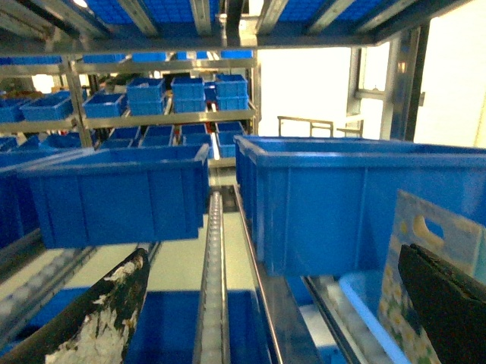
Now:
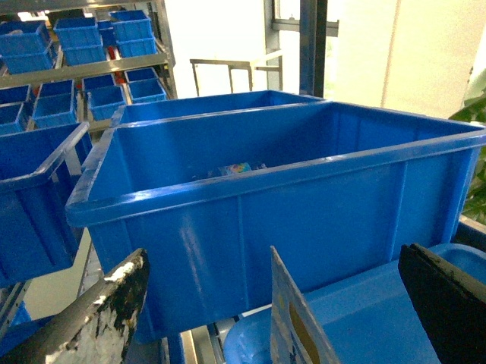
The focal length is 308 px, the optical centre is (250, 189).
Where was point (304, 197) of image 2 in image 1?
[413, 180]
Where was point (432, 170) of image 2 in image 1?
out of view
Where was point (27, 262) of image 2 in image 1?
[170, 226]
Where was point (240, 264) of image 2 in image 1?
[357, 224]
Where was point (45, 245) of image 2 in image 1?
[185, 216]
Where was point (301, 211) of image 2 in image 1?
[409, 191]
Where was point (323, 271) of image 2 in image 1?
hidden
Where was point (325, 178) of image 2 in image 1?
[430, 168]
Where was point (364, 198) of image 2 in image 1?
[460, 192]
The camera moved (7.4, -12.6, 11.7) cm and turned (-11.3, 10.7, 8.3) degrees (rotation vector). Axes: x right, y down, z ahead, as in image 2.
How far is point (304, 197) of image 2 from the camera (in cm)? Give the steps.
In image 1: (413, 180)
Lens distortion: small
Without the rotation = (413, 180) rotated by (11.3, -10.7, -8.3) degrees = (342, 102)
Parallax in y = 102 - 197 = -95 px
Pixels from centre = 102 - 189 = -87 px
Depth = (focal length × move down - pixels from centre × move ahead) / parallax = (308 × (-12.6) - (-87) × 11.7) / (-95) = (-3880.8 - (-1017.9)) / (-95) = -2862.9 / (-95) = 30.1 cm
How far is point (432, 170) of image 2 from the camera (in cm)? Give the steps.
In image 1: out of view, so can't triangulate
Estimated depth ≈ 35.4 cm
